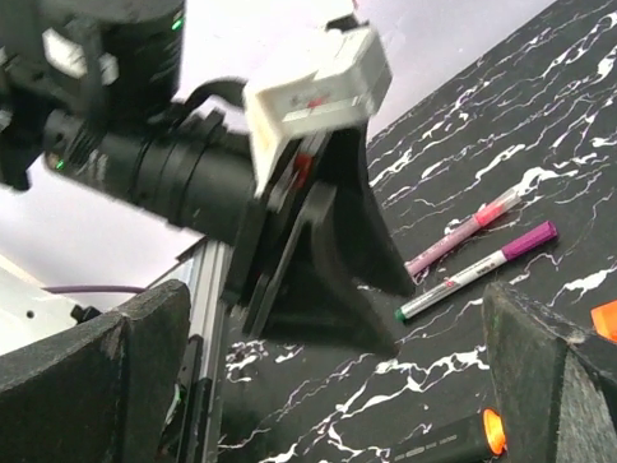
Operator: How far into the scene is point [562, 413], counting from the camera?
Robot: Point [562, 413] sits about 9 cm away.
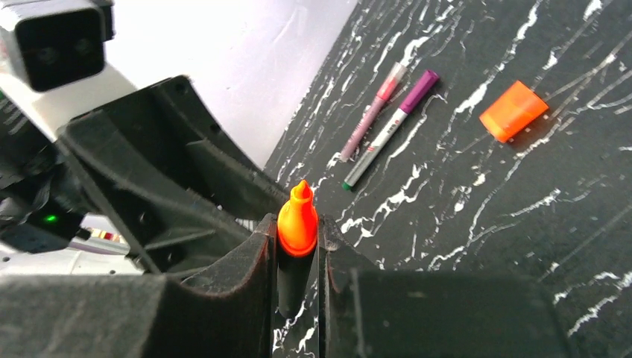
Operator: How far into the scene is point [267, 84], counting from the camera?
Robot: Point [267, 84] sits about 63 cm away.
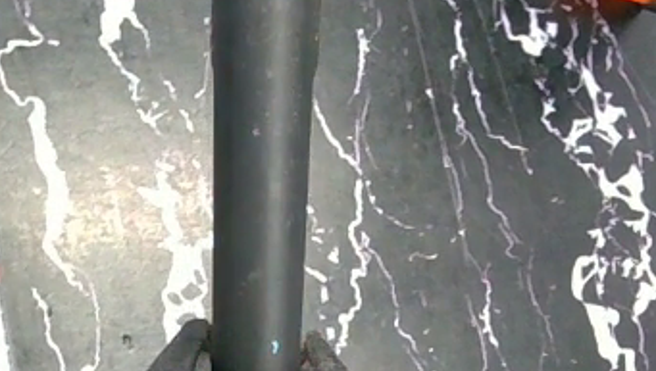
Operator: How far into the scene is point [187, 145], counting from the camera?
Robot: Point [187, 145] sits about 30 cm away.
